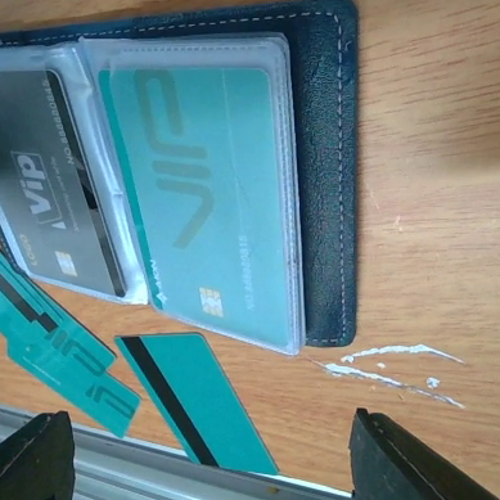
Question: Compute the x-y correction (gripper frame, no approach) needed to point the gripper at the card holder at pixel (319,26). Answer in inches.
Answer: It's 0.9 in to the right and 2.8 in up.

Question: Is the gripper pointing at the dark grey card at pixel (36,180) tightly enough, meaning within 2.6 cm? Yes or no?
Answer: no

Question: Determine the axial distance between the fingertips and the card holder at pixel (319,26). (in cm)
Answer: It's 5.2 cm.

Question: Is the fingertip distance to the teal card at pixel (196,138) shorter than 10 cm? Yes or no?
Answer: yes

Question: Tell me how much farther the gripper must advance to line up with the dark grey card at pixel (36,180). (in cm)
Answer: It's 10.1 cm.

